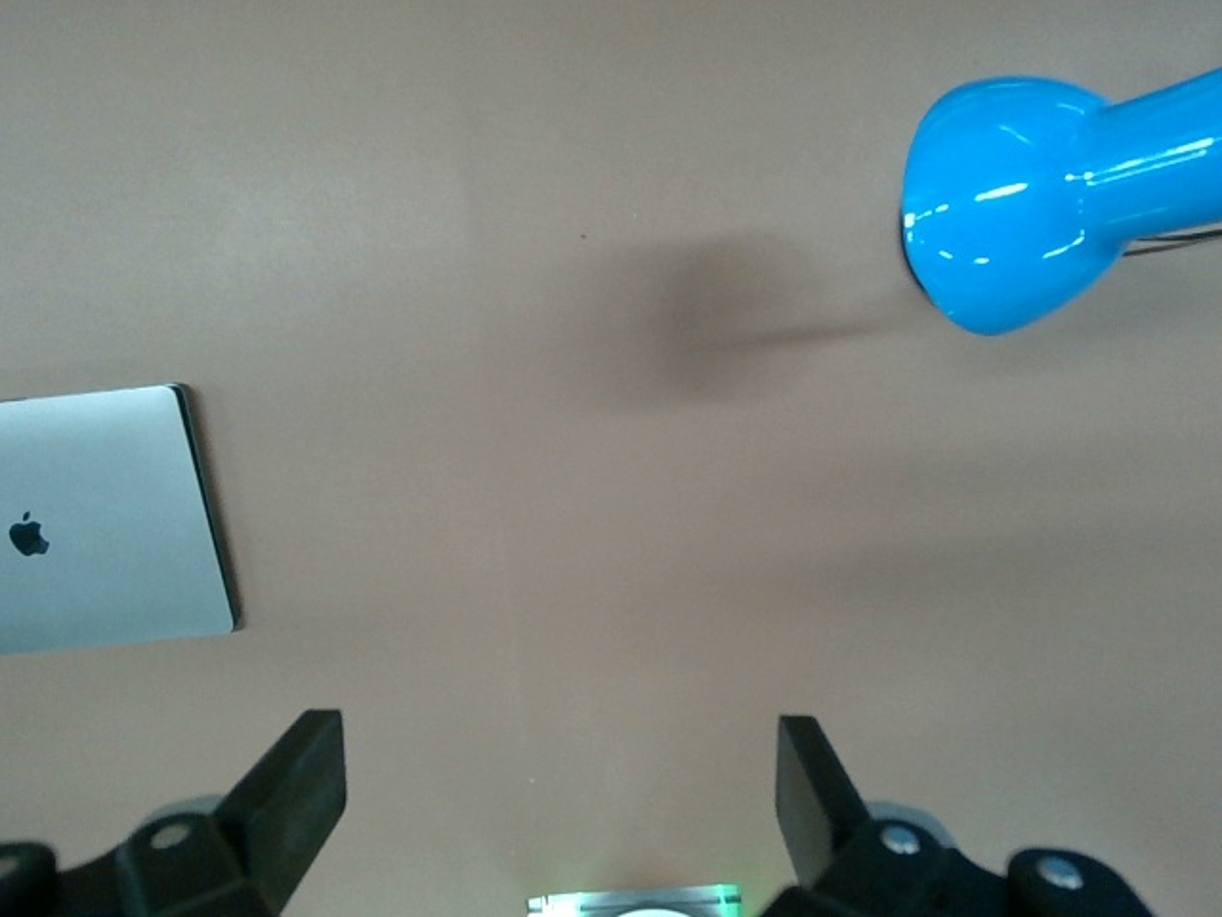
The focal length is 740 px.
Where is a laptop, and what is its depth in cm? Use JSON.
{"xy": [111, 558], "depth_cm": 60.5}
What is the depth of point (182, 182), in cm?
55.3
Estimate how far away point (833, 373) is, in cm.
57.6
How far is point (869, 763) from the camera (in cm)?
64.3
